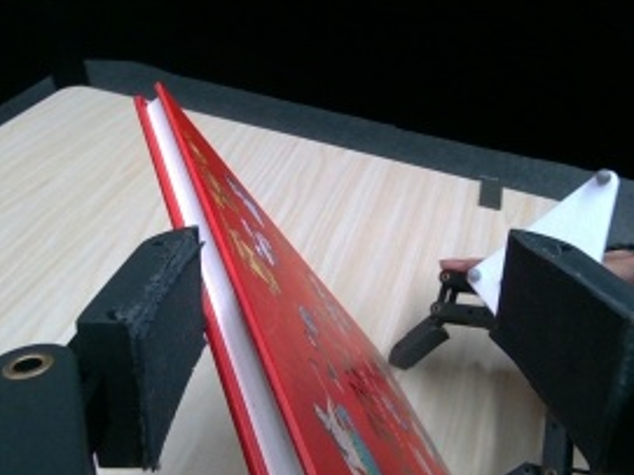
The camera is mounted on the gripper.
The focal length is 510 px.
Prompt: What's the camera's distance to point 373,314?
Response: 0.384 meters.

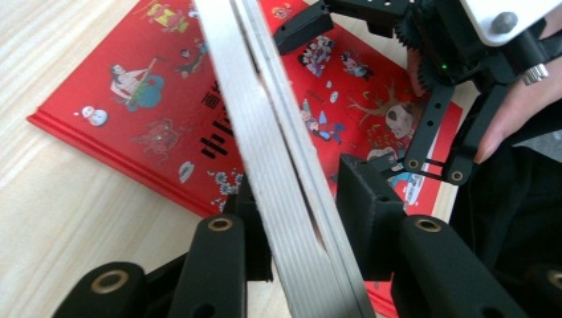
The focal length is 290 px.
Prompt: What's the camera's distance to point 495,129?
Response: 0.155 meters.

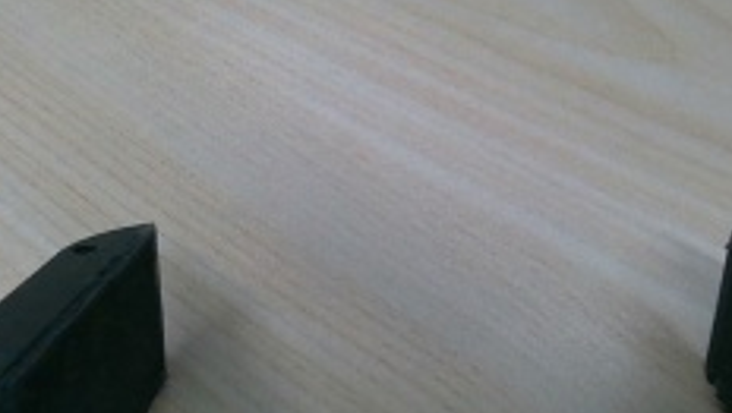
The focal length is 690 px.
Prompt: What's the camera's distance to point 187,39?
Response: 0.133 meters.

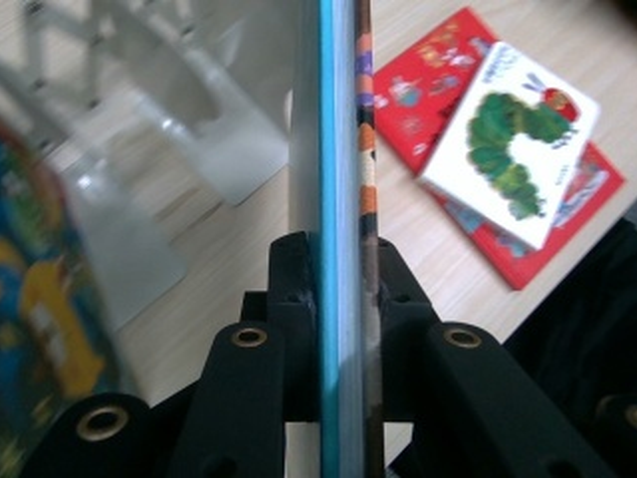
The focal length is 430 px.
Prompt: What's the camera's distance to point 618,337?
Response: 0.478 meters.

